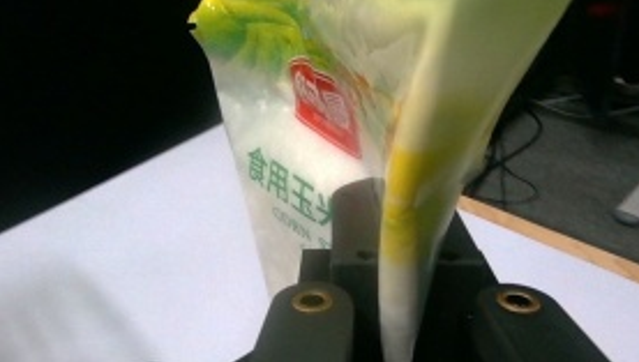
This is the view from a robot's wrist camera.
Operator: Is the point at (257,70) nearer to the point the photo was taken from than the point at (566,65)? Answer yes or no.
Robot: yes
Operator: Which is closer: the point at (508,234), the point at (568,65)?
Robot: the point at (508,234)
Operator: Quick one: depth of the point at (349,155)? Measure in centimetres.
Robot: 12 cm
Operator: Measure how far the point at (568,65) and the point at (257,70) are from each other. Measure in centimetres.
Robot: 223 cm
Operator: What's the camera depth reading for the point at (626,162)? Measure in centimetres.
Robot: 163 cm
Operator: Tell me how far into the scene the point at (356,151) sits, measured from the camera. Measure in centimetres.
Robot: 12 cm
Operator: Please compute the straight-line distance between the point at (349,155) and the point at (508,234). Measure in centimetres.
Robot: 40 cm
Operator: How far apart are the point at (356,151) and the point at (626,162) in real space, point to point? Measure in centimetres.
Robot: 182 cm
